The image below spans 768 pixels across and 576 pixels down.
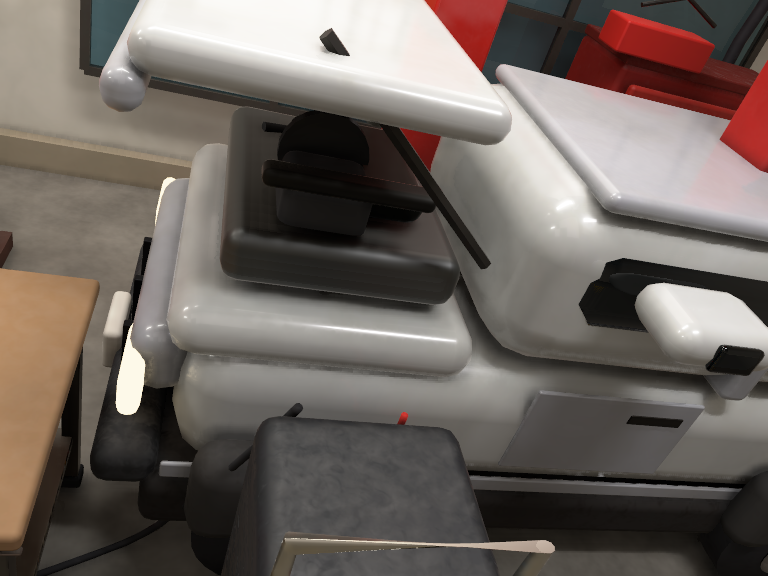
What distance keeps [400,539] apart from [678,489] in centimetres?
151.7

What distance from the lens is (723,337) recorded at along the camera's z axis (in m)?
1.539

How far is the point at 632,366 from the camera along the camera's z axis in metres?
2.043

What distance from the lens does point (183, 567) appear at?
206.8 centimetres

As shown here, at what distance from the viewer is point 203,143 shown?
12.339 ft

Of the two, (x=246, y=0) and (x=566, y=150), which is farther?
(x=566, y=150)

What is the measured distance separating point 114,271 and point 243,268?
1.742 m

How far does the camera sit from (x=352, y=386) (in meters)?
1.814

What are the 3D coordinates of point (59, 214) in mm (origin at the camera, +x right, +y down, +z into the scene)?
(-1668, -378, 3359)

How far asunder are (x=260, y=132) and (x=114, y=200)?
1.856 metres

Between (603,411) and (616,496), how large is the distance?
0.493m

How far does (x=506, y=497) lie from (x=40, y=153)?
3.032 metres

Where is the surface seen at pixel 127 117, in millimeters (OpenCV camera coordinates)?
(-1414, -940, 3603)

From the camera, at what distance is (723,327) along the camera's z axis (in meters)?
1.555

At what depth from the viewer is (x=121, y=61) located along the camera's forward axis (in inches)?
47.00

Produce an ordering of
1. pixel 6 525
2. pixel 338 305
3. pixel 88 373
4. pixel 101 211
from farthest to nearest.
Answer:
pixel 101 211 > pixel 88 373 > pixel 338 305 > pixel 6 525

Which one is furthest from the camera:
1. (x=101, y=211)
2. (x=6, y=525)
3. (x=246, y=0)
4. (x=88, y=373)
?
(x=101, y=211)

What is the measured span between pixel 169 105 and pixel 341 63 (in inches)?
103.58

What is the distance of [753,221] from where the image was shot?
1.745 m

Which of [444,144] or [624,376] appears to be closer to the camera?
[624,376]

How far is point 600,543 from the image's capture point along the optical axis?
2.609 m

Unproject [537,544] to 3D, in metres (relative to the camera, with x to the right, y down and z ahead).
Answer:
(0.263, 0.439, 1.119)

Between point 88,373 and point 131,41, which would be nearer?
point 131,41
